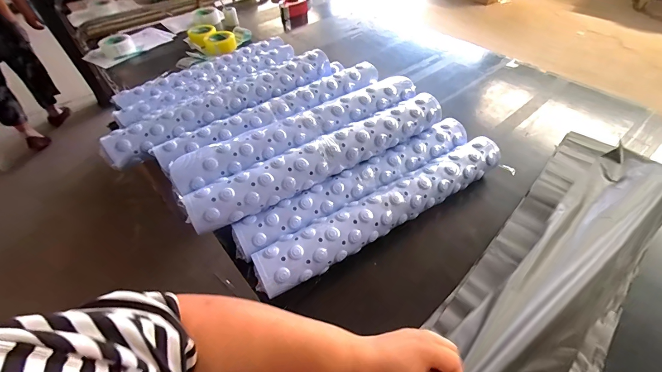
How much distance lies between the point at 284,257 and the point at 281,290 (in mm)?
59

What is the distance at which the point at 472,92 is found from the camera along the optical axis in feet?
3.52

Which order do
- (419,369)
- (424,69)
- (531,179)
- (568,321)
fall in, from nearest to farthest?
1. (419,369)
2. (568,321)
3. (531,179)
4. (424,69)

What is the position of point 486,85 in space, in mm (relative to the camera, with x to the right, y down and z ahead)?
(544, -351, 1107)

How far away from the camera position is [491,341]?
40.1 cm

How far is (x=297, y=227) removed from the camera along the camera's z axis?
25.00 inches

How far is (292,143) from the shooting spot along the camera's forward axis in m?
0.70

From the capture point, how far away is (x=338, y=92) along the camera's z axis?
85.1 cm

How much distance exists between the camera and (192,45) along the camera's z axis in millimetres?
1354

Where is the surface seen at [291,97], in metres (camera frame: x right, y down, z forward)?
(-0.101, -0.226, 0.810)

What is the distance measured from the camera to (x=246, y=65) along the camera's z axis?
1057 millimetres

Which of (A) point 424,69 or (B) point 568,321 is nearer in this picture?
(B) point 568,321

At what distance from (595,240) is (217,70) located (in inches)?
42.95

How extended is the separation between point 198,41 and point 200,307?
131.3cm

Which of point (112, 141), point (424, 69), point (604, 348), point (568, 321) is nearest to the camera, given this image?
point (568, 321)

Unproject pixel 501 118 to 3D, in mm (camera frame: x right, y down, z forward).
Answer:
(521, -205, 971)

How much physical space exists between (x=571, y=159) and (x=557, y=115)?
26.1 cm

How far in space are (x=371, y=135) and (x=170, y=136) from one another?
0.47 metres

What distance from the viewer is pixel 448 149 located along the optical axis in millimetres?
785

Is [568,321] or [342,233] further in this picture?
[342,233]

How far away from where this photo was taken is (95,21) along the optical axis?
137.3cm

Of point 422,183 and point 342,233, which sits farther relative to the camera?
point 422,183

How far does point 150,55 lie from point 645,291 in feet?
5.76
